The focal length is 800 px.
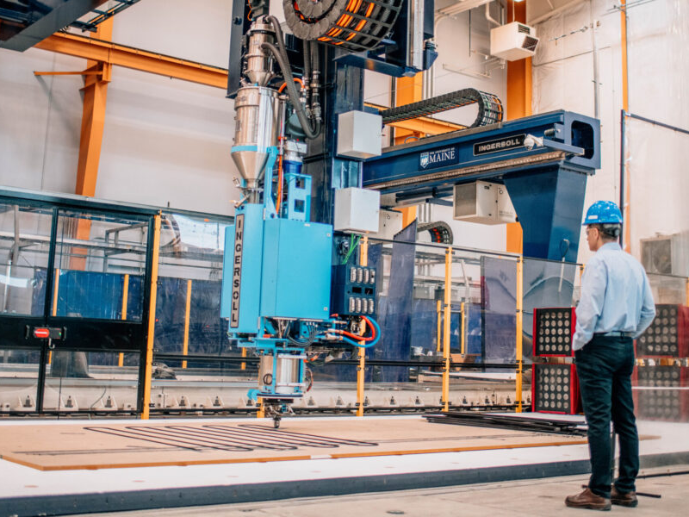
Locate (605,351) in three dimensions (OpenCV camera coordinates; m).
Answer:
(1.35, 0.48, 4.12)

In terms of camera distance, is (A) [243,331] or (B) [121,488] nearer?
(B) [121,488]

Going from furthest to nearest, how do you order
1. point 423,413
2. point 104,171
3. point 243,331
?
point 104,171 > point 423,413 > point 243,331

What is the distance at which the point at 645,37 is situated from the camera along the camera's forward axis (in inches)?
250

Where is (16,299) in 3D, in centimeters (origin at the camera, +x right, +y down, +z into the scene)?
(-306, 38, 760)

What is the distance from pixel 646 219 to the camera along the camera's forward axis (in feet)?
16.2

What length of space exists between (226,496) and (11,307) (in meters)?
4.47

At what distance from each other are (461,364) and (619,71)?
11.1 m

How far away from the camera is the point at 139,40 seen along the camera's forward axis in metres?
14.6

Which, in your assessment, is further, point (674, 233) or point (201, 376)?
point (201, 376)

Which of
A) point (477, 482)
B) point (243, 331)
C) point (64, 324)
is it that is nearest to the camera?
point (477, 482)

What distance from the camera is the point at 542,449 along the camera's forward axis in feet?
19.9

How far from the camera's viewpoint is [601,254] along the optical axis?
168 inches

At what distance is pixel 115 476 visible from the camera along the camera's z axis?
4.03 m

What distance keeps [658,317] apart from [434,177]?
5.34m

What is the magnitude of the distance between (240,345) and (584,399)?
3.33m

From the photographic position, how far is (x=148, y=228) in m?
8.25

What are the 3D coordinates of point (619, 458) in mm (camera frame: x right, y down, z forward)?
(1471, 1071, 4249)

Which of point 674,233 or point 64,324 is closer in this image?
point 674,233

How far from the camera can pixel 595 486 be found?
403cm

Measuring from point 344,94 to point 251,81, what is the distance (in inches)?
36.4

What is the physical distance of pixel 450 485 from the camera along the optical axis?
4.71 meters

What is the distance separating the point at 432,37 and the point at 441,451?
13.0 feet
